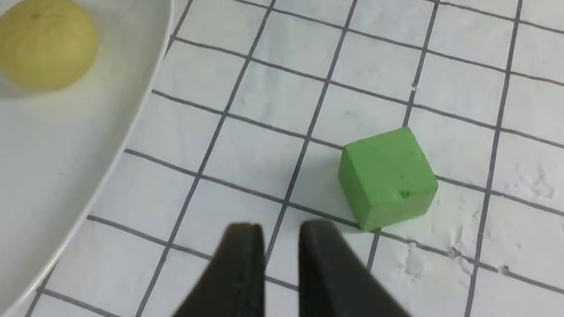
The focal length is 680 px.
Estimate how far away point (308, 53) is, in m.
0.393
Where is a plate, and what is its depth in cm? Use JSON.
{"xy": [117, 3], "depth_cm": 40.3}
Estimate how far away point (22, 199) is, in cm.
33.8
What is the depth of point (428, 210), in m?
0.336
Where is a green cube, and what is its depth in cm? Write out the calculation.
Location: (389, 179)
Edges: (373, 135), (401, 221)
Apparent size = √((401 - 373)² + (221 - 135)²) = 90 px
True size ≈ 4.3 cm
Distance from the camera = focal length × true size / apparent size = 680 × 4.3 / 90 = 32.5 cm
